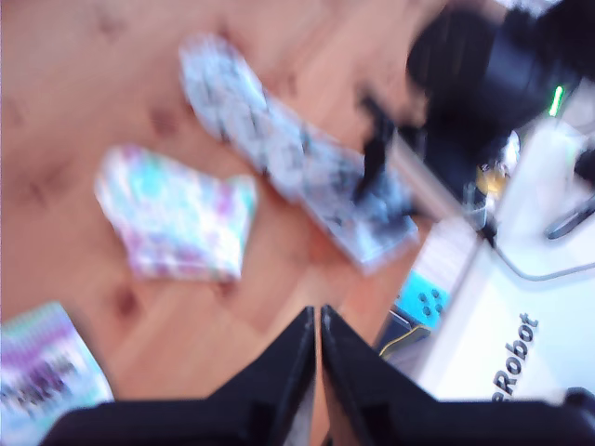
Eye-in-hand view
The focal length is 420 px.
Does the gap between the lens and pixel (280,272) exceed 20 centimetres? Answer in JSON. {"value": true}
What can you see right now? I see a blurry view of a wooden surface with several patterned, fabric-like items on it, black gripper fingers at the bottom, and white and black robot equipment on the right.
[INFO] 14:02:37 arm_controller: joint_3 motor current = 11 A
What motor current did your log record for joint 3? The log recorded a motor current of 11 A for joint 3.
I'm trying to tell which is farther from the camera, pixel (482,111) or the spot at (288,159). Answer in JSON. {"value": "spot at (288,159)"}
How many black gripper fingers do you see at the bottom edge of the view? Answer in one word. Two
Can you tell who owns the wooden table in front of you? No, I can't tell who owns the table from a photo.
